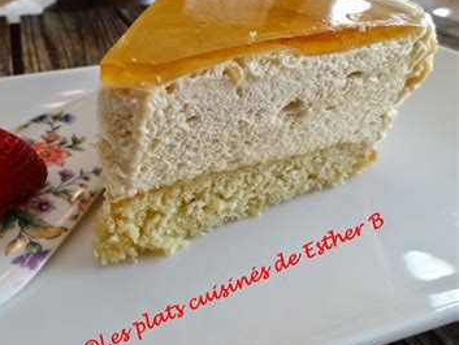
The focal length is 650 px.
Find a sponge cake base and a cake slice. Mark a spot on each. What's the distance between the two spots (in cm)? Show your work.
Sponge cake base: pixel (216, 201), depth ≈ 18.4 cm
Cake slice: pixel (246, 99), depth ≈ 17.2 cm
Offset in the image plane ≈ 2.9 cm
Depth offset = 18.4 − 17.2 = 1.2 cm
Straight-line distance = √(offset in the image plane² + depth offset²) = √(2.9² + 1.2²) = 3.1 cm
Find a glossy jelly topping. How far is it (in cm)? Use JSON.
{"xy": [251, 24], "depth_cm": 17.3}
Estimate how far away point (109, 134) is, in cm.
16.7
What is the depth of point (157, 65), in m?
0.158
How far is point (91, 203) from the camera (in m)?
0.187
